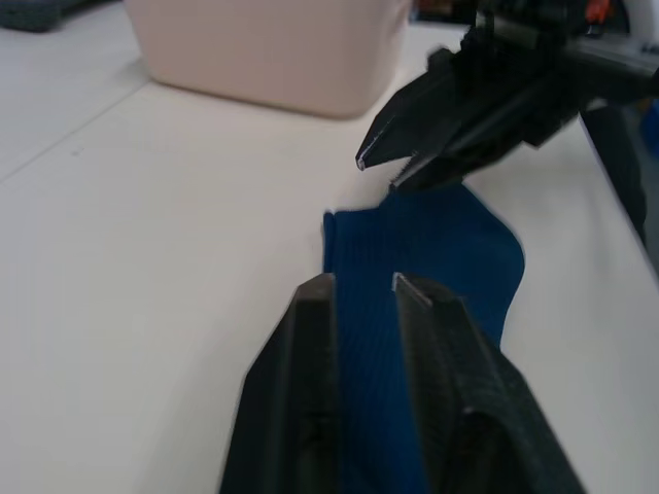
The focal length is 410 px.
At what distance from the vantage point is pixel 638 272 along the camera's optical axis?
215 millimetres

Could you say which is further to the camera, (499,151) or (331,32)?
(331,32)

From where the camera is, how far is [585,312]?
0.194 m

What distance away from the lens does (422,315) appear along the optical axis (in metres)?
0.075

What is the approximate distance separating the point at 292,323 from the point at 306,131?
28.2 centimetres

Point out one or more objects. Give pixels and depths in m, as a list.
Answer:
- sock [423, 258]: 0.189 m

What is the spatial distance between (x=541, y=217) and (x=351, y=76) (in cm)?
17.1

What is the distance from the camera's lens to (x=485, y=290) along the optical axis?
0.597ft

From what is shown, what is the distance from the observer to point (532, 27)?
15.8 cm

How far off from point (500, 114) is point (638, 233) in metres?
0.153

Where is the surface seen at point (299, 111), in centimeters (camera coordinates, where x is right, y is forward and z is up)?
(-2.7, 35.3, 11.5)

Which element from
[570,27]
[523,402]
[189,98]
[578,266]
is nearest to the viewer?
[523,402]

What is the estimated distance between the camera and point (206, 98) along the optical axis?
0.371 meters

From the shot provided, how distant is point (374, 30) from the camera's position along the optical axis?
0.968 feet

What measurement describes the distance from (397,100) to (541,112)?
60mm

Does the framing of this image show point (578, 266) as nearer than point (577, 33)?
No

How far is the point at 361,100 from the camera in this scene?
0.333 meters

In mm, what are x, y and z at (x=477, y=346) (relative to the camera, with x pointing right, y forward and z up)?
(24, 65, -16)
